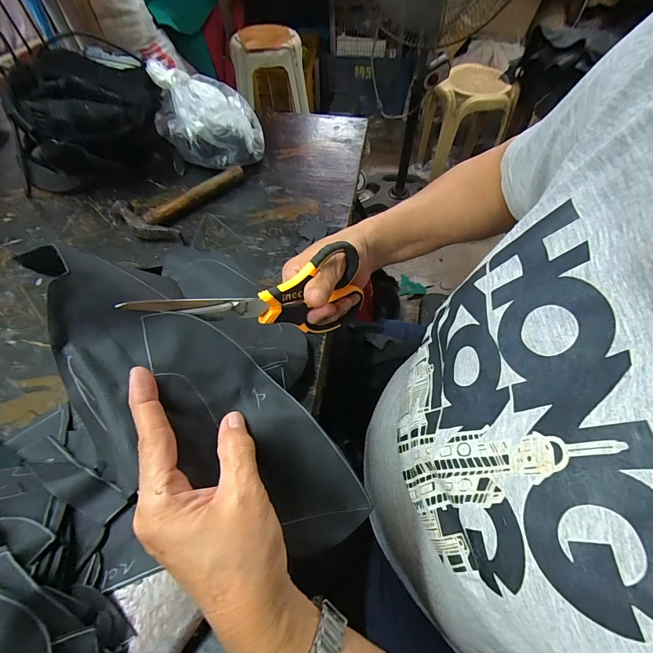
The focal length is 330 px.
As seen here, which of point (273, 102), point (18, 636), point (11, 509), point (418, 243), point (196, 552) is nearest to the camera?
point (196, 552)

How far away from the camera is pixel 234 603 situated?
156 mm

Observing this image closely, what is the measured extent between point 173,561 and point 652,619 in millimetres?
195

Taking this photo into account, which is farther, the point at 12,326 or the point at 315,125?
the point at 315,125

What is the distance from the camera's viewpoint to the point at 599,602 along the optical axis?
130 mm

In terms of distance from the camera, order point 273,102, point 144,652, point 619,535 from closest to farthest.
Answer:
point 619,535
point 144,652
point 273,102

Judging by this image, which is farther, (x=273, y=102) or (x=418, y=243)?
(x=273, y=102)

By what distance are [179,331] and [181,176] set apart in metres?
0.422

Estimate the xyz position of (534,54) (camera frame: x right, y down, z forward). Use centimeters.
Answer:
(73.0, -95.5, 119.7)

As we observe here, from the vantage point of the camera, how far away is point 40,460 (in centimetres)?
29.0

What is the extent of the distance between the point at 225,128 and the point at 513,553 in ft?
1.894

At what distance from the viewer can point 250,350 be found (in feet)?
1.101

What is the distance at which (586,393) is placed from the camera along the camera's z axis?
6.15 inches

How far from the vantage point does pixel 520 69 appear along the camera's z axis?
124.5 cm

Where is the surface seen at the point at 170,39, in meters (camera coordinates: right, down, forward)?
(-0.764, -1.403, 1.648)

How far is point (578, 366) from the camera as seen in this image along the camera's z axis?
0.546 feet

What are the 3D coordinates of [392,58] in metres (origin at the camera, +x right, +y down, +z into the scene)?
(0.332, -1.348, 1.710)

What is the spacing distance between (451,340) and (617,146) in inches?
5.59

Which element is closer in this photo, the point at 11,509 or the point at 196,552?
the point at 196,552

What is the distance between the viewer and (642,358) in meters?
0.142

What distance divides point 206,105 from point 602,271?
0.566 meters

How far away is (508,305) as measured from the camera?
0.209m

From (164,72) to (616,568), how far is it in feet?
2.301
